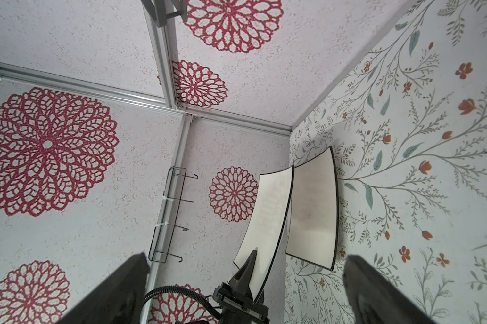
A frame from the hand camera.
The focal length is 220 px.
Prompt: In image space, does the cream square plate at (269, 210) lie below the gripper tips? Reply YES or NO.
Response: NO

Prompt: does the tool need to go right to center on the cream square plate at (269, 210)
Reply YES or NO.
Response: YES

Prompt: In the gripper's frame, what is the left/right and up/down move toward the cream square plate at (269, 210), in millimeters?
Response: right 53 mm, down 246 mm

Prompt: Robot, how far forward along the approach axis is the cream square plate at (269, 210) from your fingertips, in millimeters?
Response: 301 mm

